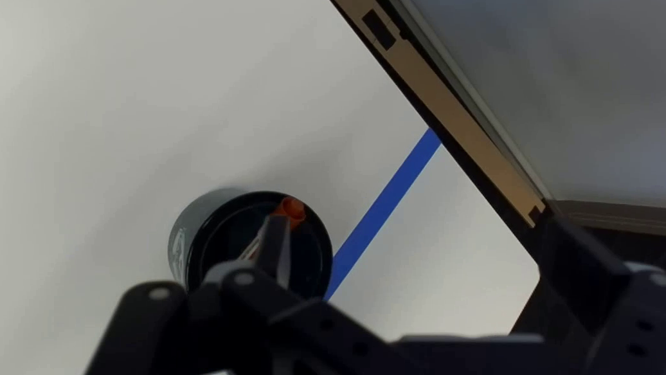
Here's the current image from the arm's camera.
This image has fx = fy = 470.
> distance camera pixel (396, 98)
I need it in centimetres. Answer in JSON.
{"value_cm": 47.6}
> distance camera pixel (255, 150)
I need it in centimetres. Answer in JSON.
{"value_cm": 40.6}
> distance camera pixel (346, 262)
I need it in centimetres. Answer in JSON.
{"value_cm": 45.8}
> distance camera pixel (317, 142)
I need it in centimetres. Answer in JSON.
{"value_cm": 43.5}
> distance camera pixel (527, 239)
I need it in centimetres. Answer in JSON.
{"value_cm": 172.3}
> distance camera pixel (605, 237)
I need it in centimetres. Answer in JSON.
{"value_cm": 165.7}
